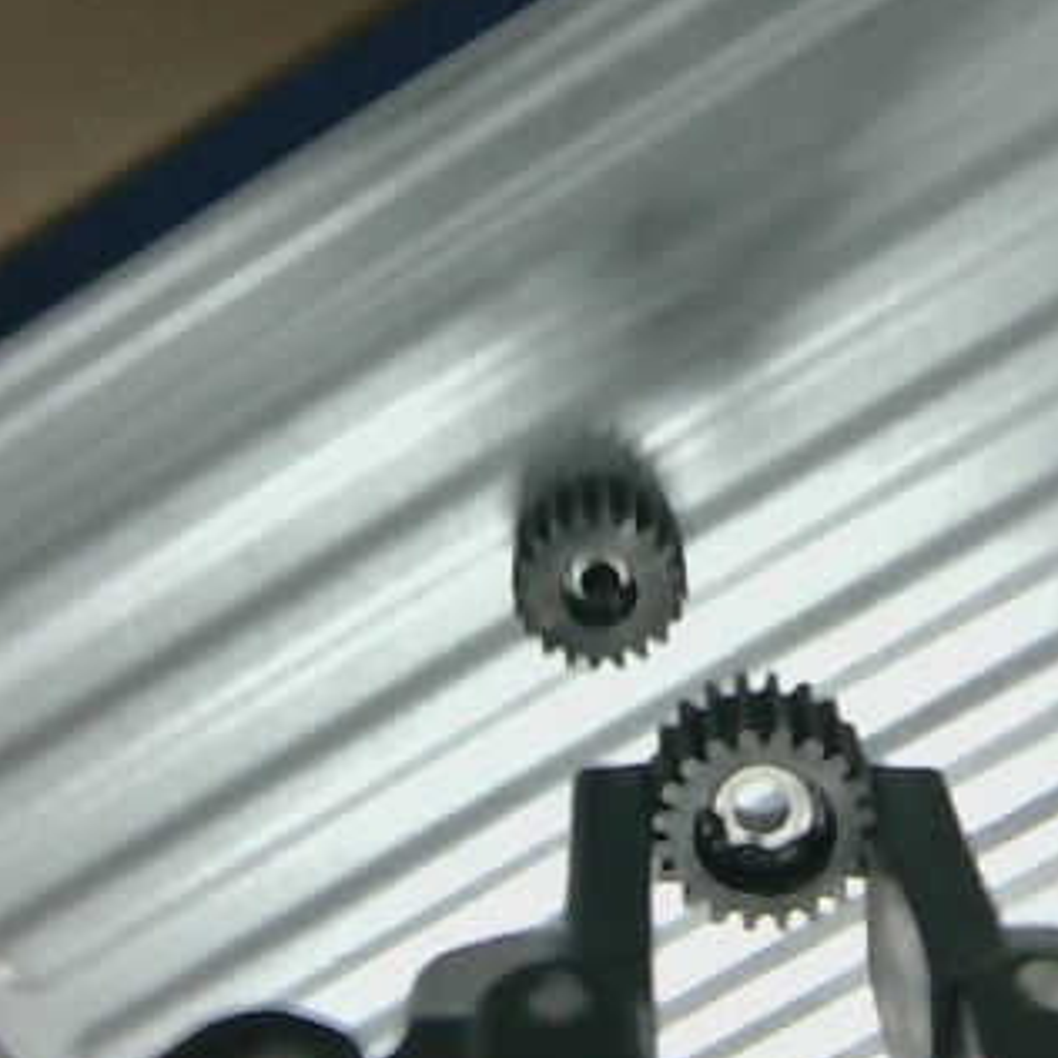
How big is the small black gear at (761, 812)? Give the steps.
Actual size ≈ 2.0 cm
Edge pixels: (761, 688), (761, 915)
Apparent size = 915 - 688 = 227 px
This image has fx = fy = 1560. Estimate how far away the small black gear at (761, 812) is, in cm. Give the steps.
Distance from the camera = focal length · actual size / apparent size = 1560 · 2.0 / 227 = 13.7 cm
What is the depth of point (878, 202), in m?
0.190
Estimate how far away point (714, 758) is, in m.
0.143
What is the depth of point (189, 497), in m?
0.197
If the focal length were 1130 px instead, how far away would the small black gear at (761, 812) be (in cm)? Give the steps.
Distance from the camera = focal length · actual size / apparent size = 1130 · 2.0 / 227 = 10.0 cm
